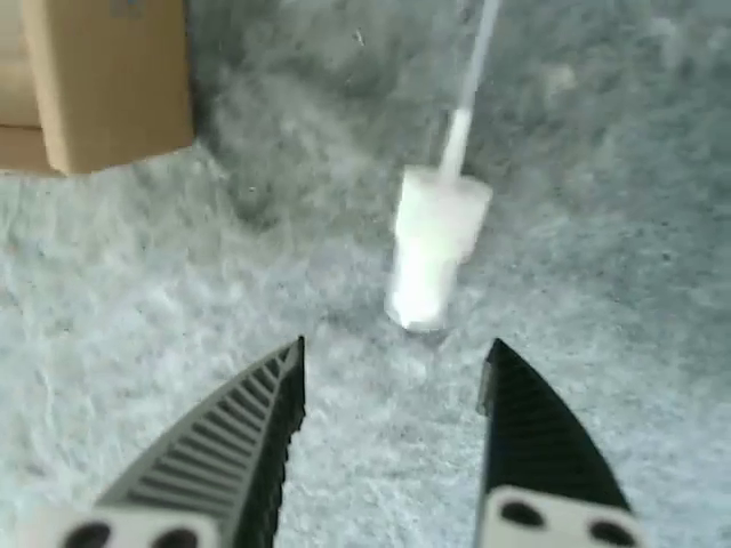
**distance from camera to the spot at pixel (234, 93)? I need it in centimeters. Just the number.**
14.4

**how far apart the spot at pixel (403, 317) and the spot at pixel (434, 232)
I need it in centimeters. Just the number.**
3.1

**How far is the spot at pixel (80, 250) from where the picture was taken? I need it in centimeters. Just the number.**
17.3

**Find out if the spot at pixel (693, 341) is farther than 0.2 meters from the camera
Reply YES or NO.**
NO

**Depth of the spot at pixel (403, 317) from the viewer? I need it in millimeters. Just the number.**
163

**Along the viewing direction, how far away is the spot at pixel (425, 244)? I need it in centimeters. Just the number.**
14.9

